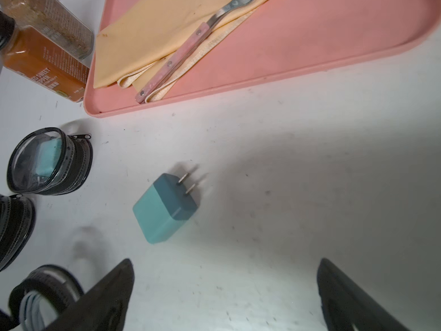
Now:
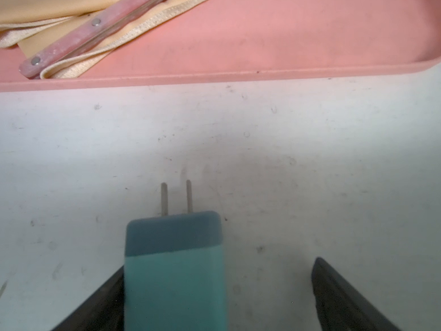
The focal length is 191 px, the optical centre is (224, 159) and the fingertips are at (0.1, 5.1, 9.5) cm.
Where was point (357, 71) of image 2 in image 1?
[347, 61]
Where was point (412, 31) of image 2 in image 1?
[407, 14]
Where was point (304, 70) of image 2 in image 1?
[302, 70]
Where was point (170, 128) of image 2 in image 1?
[213, 125]
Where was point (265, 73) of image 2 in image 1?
[271, 78]
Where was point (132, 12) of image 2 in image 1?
[188, 52]
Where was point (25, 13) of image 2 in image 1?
[134, 66]
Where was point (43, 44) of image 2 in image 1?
[144, 82]
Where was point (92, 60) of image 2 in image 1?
[169, 86]
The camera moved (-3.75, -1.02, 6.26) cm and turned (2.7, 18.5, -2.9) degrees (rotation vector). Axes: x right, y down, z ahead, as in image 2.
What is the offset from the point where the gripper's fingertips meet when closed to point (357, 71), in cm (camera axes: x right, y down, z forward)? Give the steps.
Match in image 1: (347, 61)
Lens distortion: small
With the camera's turn undone = (347, 61) rotated by (-2.7, -18.5, 2.9) degrees = (275, 88)
Parallax in x = 275 - 357 = -82 px
Pixels from centre = 275 - 224 = 51 px
Depth = (focal length * move right - pixels from centre * move ahead) / parallax = (191 * (-3.75) - 51 * 6.26) / (-82) = (-716.25 - 319.26) / (-82) = -1035.51 / (-82) = 12.6 cm
Right of the camera: about 8.7 cm
Down from the camera: about -5.5 cm
From the fingertips = (right, down, depth) - fingertips = (8.7, -5.5, 12.6) - (0.1, 5.1, 9.5) = (8.6, -10.6, 3.1) cm
Between the fingers? no
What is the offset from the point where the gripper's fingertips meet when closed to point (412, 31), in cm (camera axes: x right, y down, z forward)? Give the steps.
Match in image 1: (407, 14)
Lens distortion: small
With the camera's turn undone = (407, 14) rotated by (-2.7, -18.5, 2.9) degrees = (316, 61)
Parallax in x = 316 - 412 = -96 px
Pixels from centre = 316 - 224 = 92 px
Depth = (focal length * move right - pixels from centre * move ahead) / parallax = (191 * (-3.75) - 92 * 6.26) / (-96) = (-716.25 - 575.92) / (-96) = -1292.17 / (-96) = 13.5 cm
Right of the camera: about 13.3 cm
Down from the camera: about -8.5 cm
From the fingertips = (right, down, depth) - fingertips = (13.3, -8.5, 13.5) - (0.1, 5.1, 9.5) = (13.2, -13.6, 4.0) cm
Between the fingers? no
